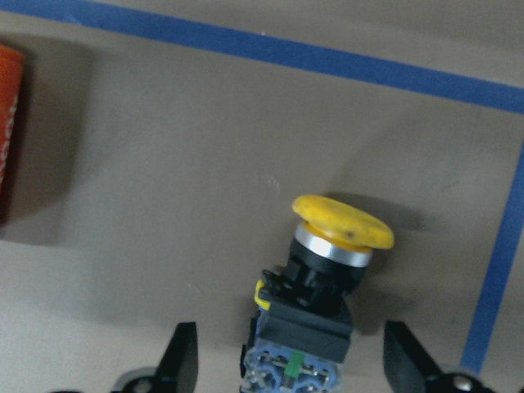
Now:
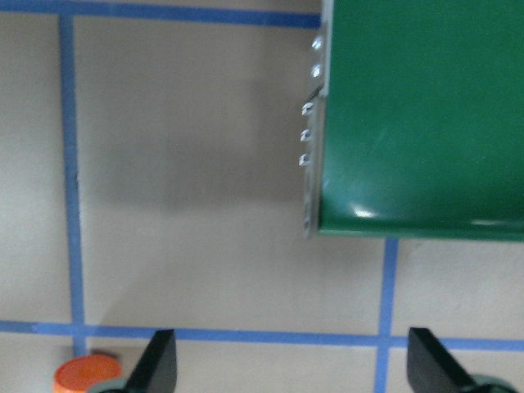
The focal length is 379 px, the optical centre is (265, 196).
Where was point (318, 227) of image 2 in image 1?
out of view
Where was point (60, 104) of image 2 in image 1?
out of view
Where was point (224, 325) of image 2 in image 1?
[247, 18]
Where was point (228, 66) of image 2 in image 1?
out of view
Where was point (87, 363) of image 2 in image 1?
out of view
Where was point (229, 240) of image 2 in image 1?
out of view
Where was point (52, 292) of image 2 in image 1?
out of view
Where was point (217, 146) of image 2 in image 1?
out of view
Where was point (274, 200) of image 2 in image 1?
out of view
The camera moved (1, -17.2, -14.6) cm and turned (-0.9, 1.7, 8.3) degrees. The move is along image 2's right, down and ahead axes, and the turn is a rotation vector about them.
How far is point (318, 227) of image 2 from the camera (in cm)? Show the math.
In image 1: out of view, so can't triangulate
Estimated depth ≈ 21.4 cm
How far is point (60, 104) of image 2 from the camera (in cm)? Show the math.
In image 1: out of view, so can't triangulate
Estimated depth ≈ 26.7 cm
